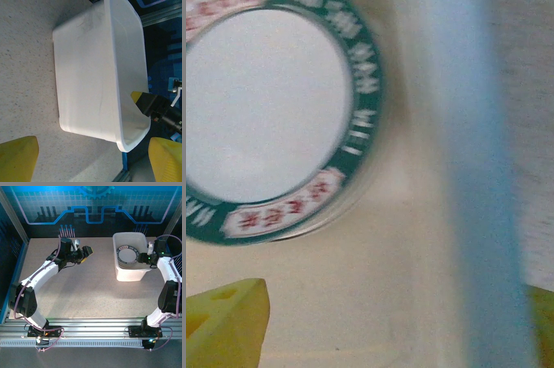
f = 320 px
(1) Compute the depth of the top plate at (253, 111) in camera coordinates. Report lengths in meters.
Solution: 0.215m
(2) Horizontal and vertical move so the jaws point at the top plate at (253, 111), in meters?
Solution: left 0.080m; up 0.016m
